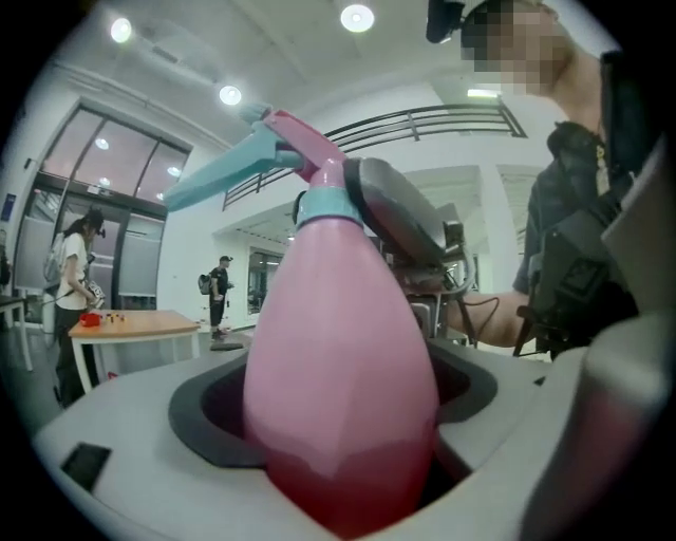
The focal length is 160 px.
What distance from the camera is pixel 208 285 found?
221.7 centimetres

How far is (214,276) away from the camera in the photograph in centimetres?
233.5

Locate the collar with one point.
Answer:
[319, 202]

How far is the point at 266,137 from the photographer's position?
0.09m

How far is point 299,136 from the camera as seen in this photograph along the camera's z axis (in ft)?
0.33

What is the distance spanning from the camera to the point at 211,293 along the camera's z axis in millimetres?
2243

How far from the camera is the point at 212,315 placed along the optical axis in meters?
2.39
